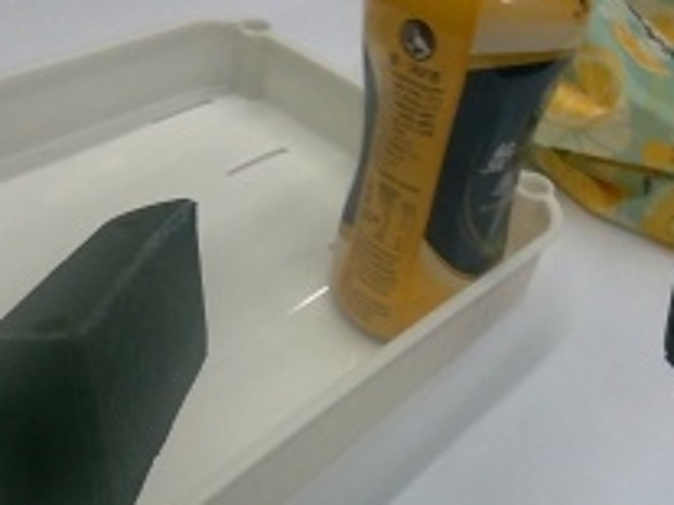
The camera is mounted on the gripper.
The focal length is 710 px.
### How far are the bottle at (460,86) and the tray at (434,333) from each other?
0.076 metres.

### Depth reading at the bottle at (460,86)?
0.180 metres.

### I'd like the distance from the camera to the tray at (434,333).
0.215 metres.

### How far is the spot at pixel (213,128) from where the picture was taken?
0.344 metres.

